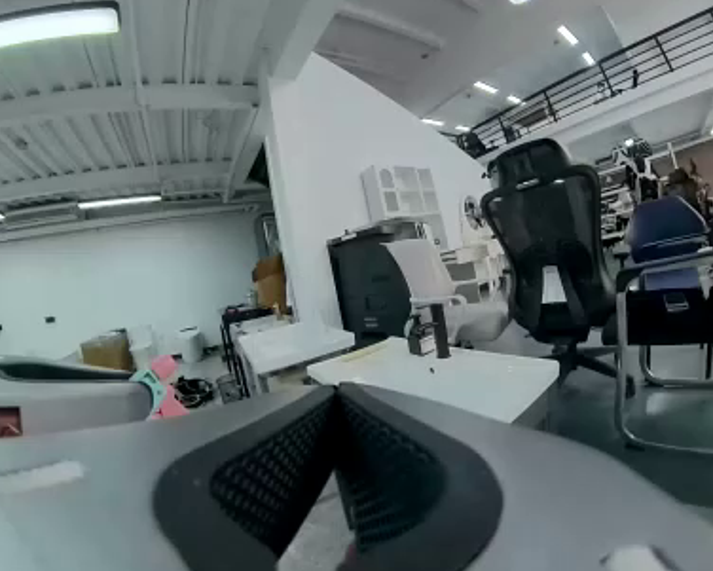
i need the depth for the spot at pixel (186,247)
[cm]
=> About 426.4 centimeters from the camera.
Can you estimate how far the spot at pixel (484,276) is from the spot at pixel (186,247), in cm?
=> Best guess: 450.6 centimeters.
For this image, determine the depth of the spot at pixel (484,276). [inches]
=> Roughly 133.7 inches from the viewpoint.
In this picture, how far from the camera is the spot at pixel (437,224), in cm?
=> Close to 361.1 centimeters.
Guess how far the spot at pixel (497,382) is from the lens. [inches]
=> The spot at pixel (497,382) sits about 26.5 inches away.
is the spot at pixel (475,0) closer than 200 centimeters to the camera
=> No.
